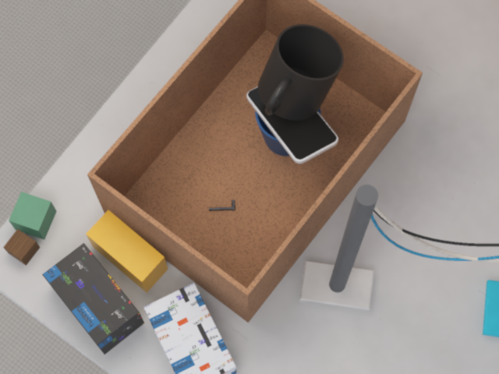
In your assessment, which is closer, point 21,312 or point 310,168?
point 310,168

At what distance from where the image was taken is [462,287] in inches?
57.84

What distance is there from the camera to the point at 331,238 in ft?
4.896

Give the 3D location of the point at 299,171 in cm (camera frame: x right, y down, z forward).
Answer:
(7.3, -2.3, 152.2)

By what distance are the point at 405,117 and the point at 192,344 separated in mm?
452

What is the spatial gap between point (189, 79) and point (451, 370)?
535mm

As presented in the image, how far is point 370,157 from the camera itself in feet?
4.835

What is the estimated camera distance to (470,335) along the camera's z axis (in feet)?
4.748

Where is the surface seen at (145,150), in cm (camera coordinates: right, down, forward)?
(-14.5, -5.1, 146.4)

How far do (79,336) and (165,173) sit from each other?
0.865ft

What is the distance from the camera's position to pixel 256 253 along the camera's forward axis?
4.862 ft

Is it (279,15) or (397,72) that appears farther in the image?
(279,15)

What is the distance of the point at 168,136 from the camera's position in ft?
4.959

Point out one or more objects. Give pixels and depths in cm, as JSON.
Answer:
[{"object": "block", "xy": [33, 215], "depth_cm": 145.7}]

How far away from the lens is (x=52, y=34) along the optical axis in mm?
2616

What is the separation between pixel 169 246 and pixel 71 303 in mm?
152

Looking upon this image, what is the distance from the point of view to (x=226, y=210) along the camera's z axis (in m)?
1.503

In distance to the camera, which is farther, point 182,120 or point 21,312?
point 21,312
